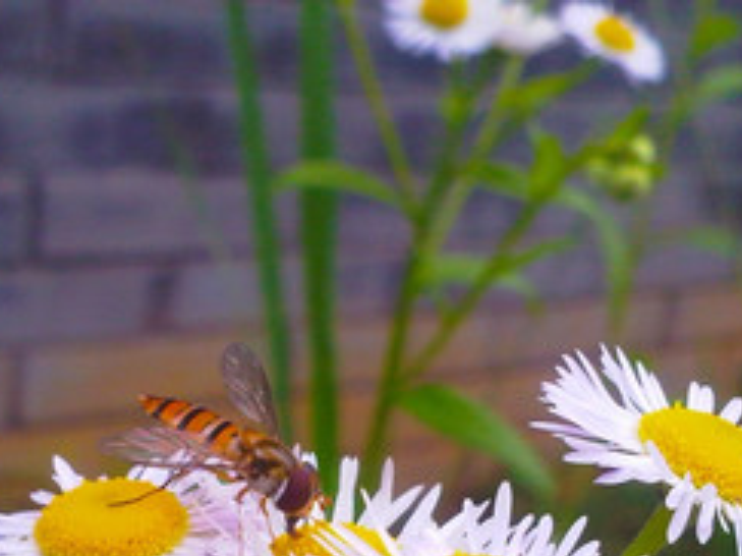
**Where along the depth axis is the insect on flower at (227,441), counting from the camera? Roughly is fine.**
It's 5 in away.

